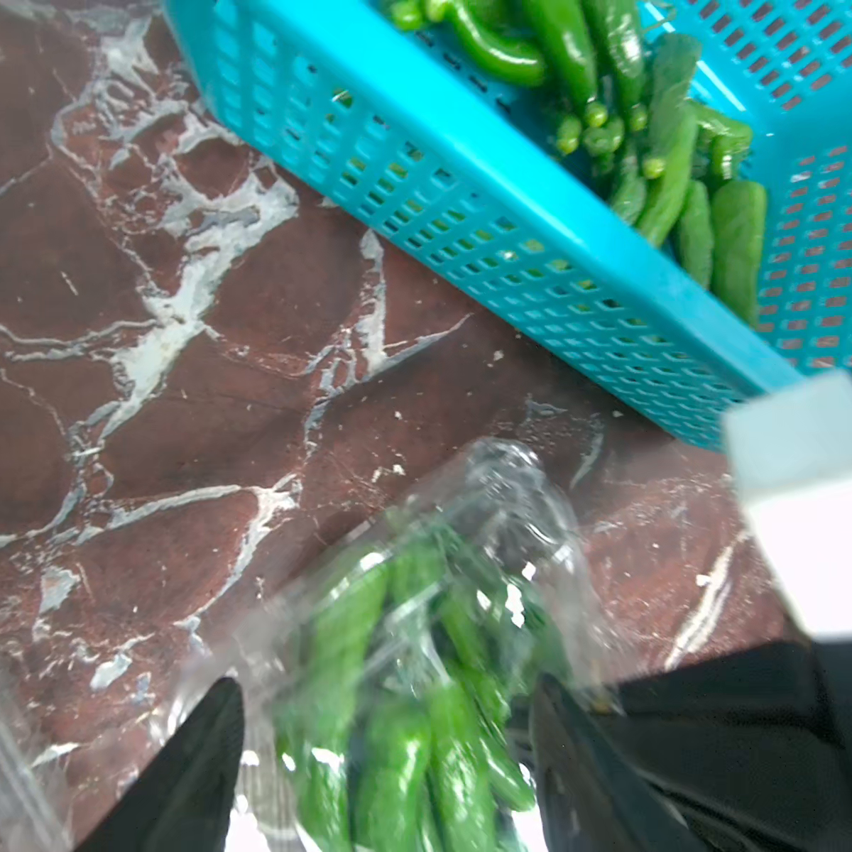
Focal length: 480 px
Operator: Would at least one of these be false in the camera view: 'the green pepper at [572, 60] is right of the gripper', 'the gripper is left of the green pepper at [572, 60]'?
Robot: no
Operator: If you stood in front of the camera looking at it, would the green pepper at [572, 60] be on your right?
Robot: no
